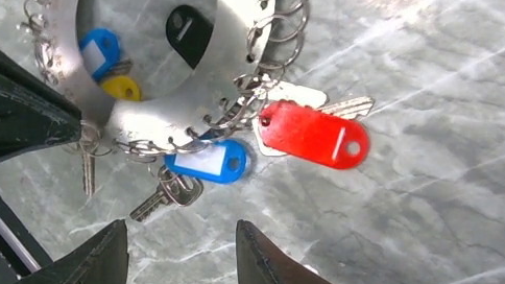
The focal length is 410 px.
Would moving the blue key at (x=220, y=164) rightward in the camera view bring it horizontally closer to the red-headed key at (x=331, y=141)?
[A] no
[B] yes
B
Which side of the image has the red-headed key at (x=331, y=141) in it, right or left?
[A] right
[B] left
A
